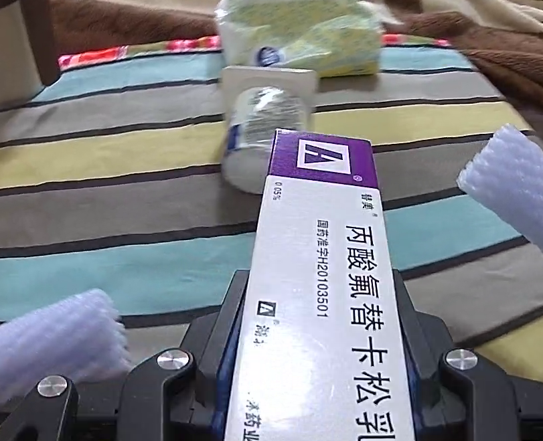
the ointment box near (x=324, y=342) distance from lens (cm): 8.4
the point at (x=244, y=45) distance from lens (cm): 30.9
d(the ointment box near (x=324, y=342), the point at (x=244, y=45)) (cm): 28.2
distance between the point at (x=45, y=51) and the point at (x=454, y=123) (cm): 33.9
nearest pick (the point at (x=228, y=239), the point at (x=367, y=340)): point at (x=367, y=340)
